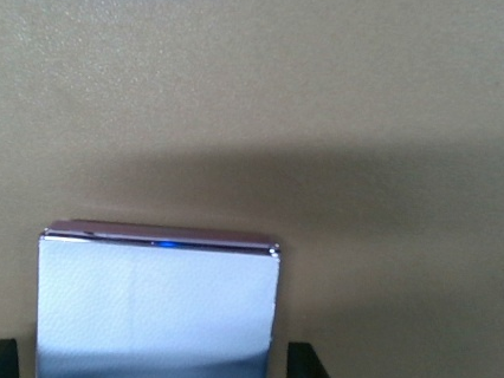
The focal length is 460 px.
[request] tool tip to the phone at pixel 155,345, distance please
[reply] It measures 0.9 in.
